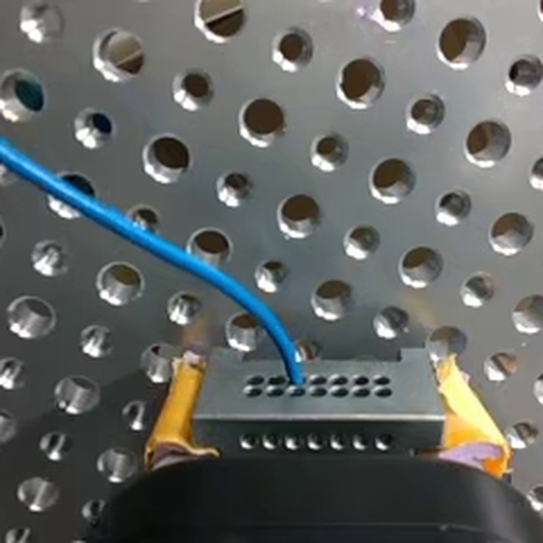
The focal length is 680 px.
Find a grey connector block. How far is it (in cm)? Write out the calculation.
Pixel: (365, 410)
Endpoints: (197, 401), (440, 401)
Size in pixels = 440 - 197 = 243 px
True size ≈ 4.0 cm
Depth = focal length · true size / size in pixels = 680 · 4.0 / 243 = 11.2 cm
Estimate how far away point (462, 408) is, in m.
0.117
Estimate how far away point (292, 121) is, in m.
0.132
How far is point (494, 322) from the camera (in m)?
0.152
